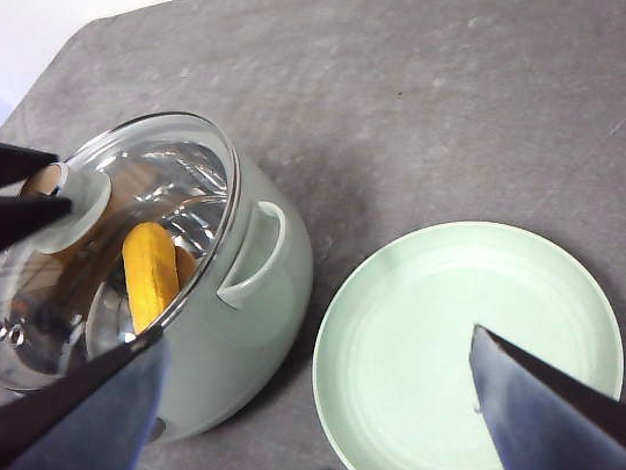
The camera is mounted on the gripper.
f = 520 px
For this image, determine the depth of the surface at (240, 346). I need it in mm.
Depth: 355 mm.
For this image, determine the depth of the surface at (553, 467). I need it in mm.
About 95 mm.
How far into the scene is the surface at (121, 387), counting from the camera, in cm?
Close to 10.3 cm.
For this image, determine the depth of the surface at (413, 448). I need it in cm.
Roughly 34.2 cm.
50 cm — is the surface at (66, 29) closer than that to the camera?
No
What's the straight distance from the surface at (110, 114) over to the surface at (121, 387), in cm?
My estimate is 79.3 cm.
